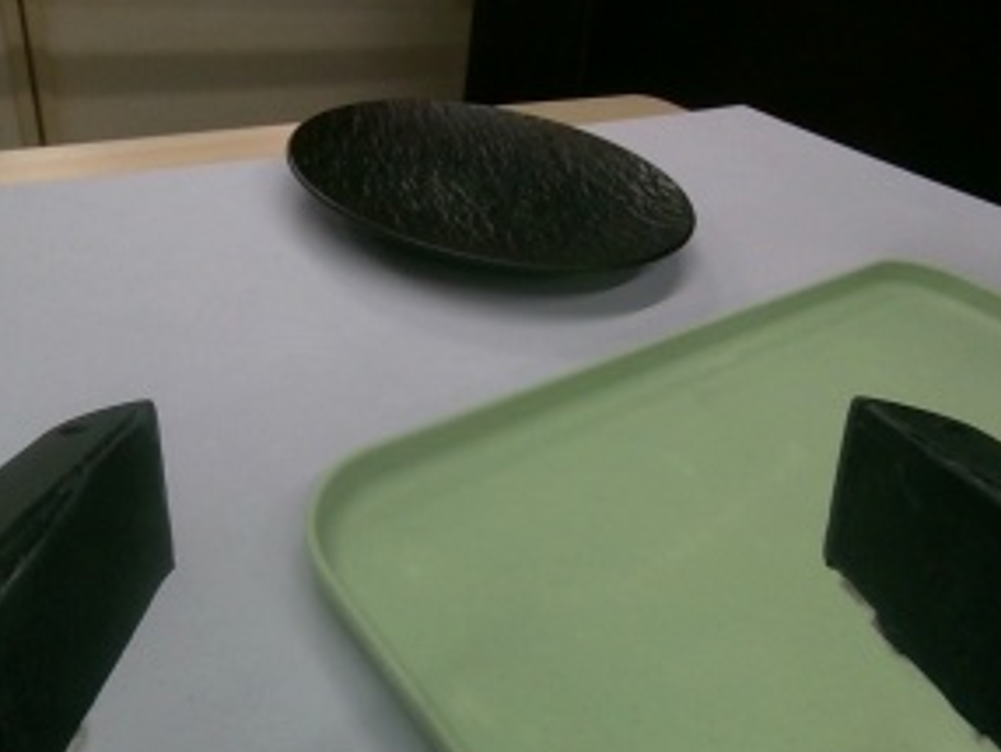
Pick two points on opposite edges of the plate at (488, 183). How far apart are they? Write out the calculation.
Real span: about 20.0 cm
Opposite edges: (287, 147), (692, 228)
Apparent span = sqrt((692 - 287)^2 + (228 - 147)^2) = 413 px
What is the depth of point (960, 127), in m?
0.88
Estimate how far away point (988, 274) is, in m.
0.43
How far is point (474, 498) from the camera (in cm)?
22.2
